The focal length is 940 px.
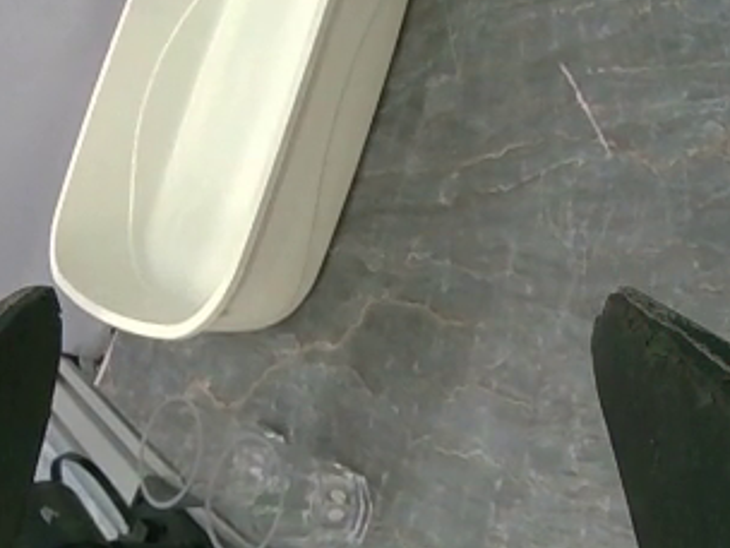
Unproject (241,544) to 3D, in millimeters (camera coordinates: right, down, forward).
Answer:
(-76, 164, 585)

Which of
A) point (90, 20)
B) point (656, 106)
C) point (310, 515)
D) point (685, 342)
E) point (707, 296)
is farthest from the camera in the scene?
point (90, 20)

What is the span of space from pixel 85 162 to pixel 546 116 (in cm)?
39.7

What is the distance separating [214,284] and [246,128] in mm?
123

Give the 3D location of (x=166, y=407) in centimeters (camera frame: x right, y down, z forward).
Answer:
(-14.6, 9.7, 69.4)

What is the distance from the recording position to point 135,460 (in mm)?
705

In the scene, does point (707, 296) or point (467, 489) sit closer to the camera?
point (707, 296)

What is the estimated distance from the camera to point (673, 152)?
0.442m

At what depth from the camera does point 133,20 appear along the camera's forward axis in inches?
29.27

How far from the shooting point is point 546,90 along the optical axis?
1.666 feet

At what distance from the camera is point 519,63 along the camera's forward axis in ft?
1.731

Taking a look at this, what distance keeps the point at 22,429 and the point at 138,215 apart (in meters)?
0.644

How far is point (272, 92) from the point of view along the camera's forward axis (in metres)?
0.696

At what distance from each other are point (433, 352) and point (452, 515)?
8.7cm

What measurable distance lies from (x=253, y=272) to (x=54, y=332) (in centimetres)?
40.1

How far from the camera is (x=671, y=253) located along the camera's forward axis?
43.1cm

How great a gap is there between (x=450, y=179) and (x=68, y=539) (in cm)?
29.2

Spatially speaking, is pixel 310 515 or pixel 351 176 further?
pixel 351 176

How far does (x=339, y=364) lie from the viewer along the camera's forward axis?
571 millimetres

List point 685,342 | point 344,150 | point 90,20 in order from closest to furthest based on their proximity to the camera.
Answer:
point 685,342 < point 344,150 < point 90,20

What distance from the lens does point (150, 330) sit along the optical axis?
1.912 feet

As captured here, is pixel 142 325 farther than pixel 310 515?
Yes

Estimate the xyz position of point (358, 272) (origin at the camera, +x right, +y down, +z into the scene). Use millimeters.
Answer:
(-4, -2, 581)
